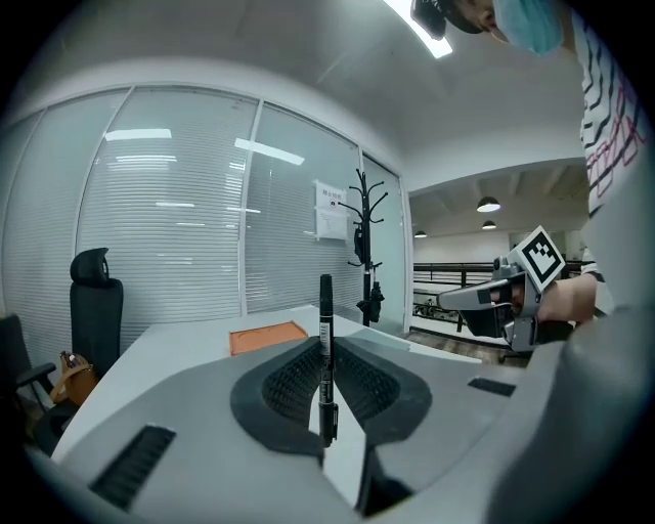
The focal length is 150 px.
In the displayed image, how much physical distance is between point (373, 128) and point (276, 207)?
1.999m

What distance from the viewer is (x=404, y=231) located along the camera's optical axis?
2106 millimetres

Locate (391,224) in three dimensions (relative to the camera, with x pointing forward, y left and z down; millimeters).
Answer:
(1912, -856, -506)

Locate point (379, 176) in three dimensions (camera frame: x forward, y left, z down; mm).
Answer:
(1796, -685, -1124)

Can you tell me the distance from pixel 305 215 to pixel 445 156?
7.563ft

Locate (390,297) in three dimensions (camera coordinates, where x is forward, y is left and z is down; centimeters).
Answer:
(188.1, -82.4, 44.0)

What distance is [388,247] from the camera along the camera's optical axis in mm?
1852

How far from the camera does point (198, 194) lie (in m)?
0.704

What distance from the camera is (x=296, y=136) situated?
3.519ft

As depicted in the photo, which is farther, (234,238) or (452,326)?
(452,326)

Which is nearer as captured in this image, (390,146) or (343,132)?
(343,132)

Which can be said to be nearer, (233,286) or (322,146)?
(233,286)

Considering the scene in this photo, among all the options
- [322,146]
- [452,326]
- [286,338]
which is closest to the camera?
[286,338]

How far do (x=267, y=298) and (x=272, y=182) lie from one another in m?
0.794

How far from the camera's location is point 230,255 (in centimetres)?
82.8

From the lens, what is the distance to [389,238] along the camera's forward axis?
1869 mm

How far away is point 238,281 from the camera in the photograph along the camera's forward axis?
85.0 cm

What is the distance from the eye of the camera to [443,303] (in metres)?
0.195

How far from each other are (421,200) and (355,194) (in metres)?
2.357

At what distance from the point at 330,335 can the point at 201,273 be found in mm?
940

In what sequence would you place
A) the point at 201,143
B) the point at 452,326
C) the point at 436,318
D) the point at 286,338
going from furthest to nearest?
the point at 436,318 → the point at 452,326 → the point at 201,143 → the point at 286,338

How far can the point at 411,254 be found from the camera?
2.142 metres

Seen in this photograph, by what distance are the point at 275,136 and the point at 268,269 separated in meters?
1.022
